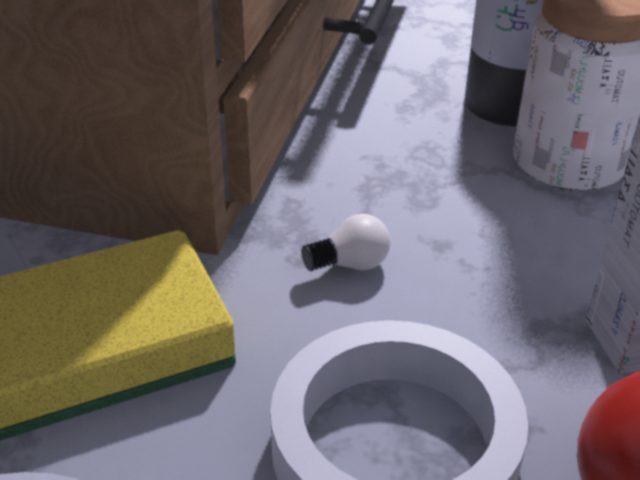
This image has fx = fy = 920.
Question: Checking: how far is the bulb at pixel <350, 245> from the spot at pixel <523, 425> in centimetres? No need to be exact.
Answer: approx 13 cm

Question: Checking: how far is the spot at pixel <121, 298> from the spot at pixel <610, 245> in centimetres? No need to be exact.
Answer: approx 22 cm

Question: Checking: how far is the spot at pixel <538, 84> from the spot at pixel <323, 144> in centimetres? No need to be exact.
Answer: approx 13 cm

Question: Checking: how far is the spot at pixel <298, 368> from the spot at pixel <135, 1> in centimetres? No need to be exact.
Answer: approx 17 cm

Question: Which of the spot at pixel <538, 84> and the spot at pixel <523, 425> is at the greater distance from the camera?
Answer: I think the spot at pixel <538, 84>.

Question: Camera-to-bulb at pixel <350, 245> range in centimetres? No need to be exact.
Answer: That's 45 cm.

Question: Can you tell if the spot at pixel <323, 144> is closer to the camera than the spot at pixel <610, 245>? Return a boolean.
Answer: false

